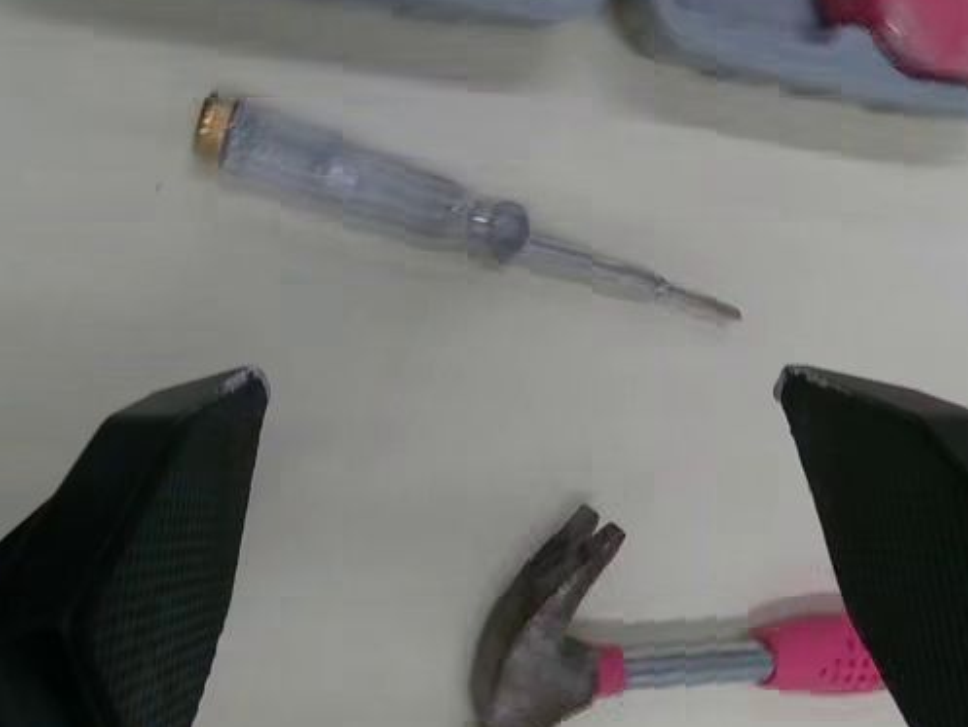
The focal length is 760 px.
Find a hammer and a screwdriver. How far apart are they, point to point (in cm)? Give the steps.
Hammer: at (534, 675), depth ≈ 16.5 cm
Screwdriver: at (300, 160), depth ≈ 15.0 cm
Gap across the image ≈ 11.9 cm
Depth gap = 16.5 - 15.0 = 1.5 cm
Total distance = sqrt(gap across the image^2 + depth gap^2) = sqrt(11.9^2 + 1.5^2) = 12.0 cm
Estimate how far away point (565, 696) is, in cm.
16.9
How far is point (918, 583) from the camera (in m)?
0.071
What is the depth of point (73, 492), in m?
0.066
